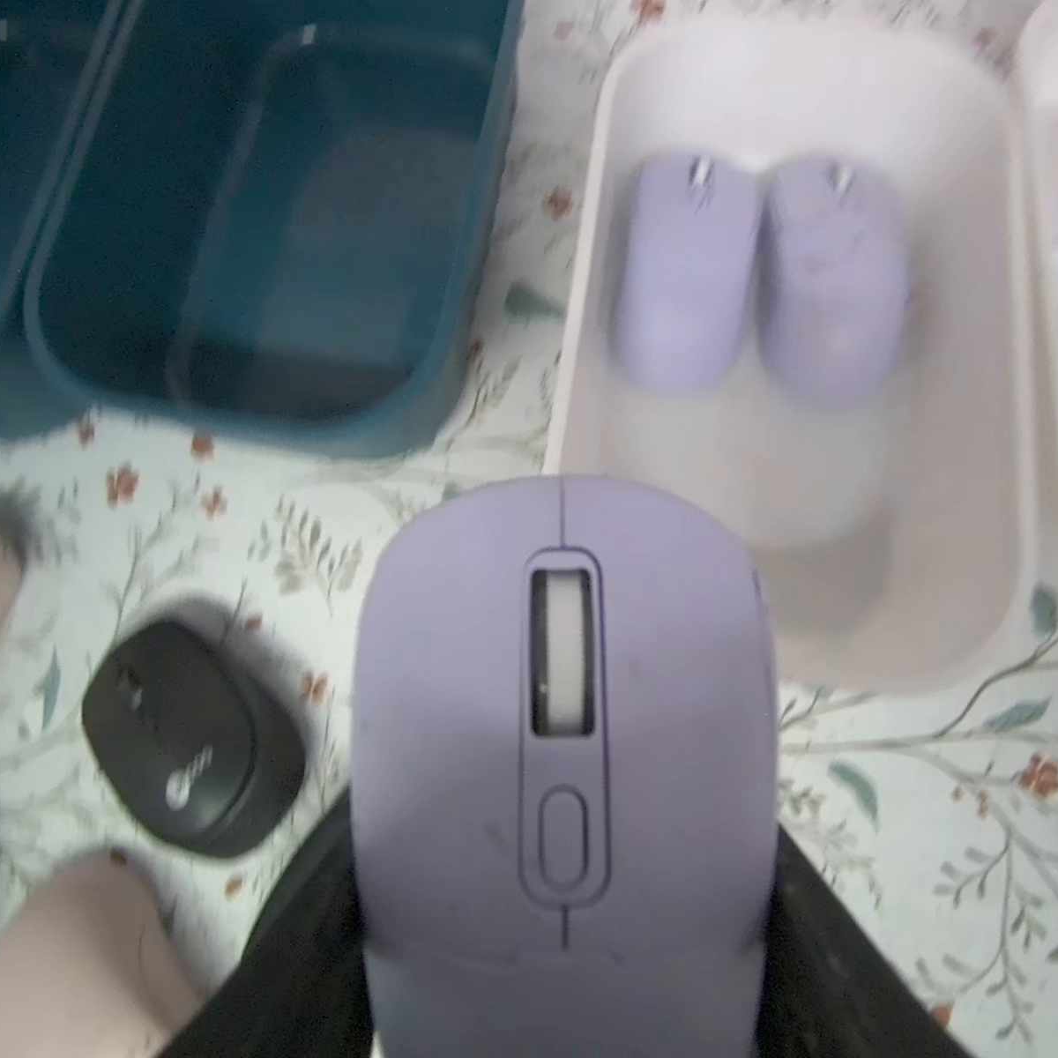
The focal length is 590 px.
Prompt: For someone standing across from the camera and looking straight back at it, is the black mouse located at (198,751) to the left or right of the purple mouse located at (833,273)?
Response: Right.

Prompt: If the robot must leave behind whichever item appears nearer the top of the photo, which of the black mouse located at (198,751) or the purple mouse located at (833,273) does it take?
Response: The black mouse.

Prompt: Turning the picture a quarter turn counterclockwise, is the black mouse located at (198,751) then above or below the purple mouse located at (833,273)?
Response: Below.

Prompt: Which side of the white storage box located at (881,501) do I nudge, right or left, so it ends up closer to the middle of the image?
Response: Right.

